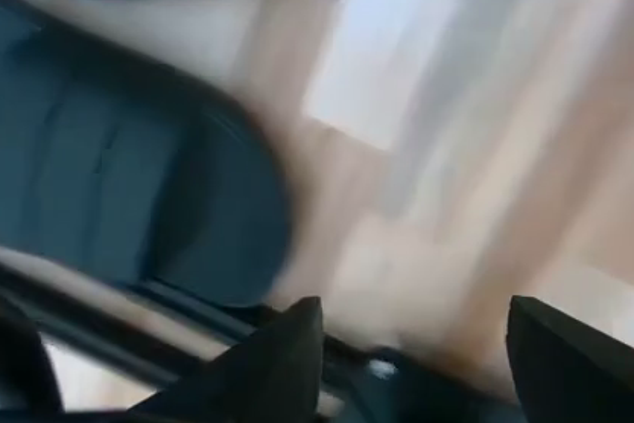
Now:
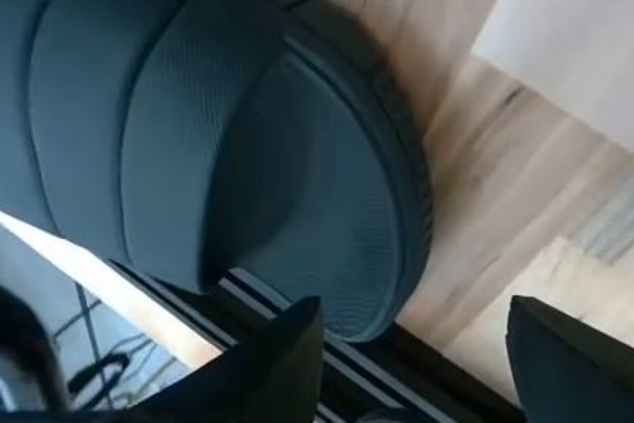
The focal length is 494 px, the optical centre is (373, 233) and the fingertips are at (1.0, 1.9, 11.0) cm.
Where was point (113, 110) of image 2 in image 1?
[95, 162]
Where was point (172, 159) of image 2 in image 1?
[128, 192]
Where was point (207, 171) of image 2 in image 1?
[152, 200]
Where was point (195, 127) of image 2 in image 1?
[145, 172]
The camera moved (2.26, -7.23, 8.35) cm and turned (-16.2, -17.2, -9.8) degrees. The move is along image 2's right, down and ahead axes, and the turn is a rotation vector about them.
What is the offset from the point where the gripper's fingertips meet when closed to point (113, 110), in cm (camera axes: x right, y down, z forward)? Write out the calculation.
Match in image 1: (95, 162)
Lens distortion: small
With the camera's turn undone = (95, 162) rotated by (16.2, 17.2, 9.8) degrees = (278, -9)
Disparity in x = 278 - 113 = 165 px
Pixels from centre = 278 - 373 = -95 px
Depth = (focal length * move right - pixels from centre * move ahead) / disparity = (494 * 2.26 - (-95) * 8.35) / 165 = (1116.44 - (-793.25)) / 165 = 1909.69 / 165 = 11.6 cm
Right of the camera = (x - centre x) * depth / focal length = (113 - 373) * 11.6 / 494 = -6.1 cm
Down from the camera = (y - centre y) * depth / focal length = (110 - 233) * 11.6 / 494 = -2.9 cm
From the fingertips = (right, down, depth) - fingertips = (-6.1, -2.9, 11.6) - (1.0, 1.9, 11.0) = (-7.1, -4.8, 0.6) cm
Between the fingers? no
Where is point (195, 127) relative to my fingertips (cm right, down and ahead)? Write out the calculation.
Match in image 1: (145, 172)
Lens distortion: small
With the camera's turn undone = (145, 172) rotated by (16.2, 17.2, 9.8) degrees = (321, 6)
Disparity in x = 321 - 195 = 126 px
Pixels from centre = 321 - 373 = -52 px
Depth = (focal length * move right - pixels from centre * move ahead) / disparity = (494 * 2.26 - (-52) * 8.35) / 126 = (1116.44 - (-434.2)) / 126 = 1550.64 / 126 = 12.3 cm
Right of the camera = (x - centre x) * depth / focal length = (195 - 373) * 12.3 / 494 = -4.4 cm
Down from the camera = (y - centre y) * depth / focal length = (127 - 233) * 12.3 / 494 = -2.6 cm
From the fingertips = (right, down, depth) - fingertips = (-4.4, -2.6, 12.3) - (1.0, 1.9, 11.0) = (-5.4, -4.5, 1.3) cm
Between the fingers? no
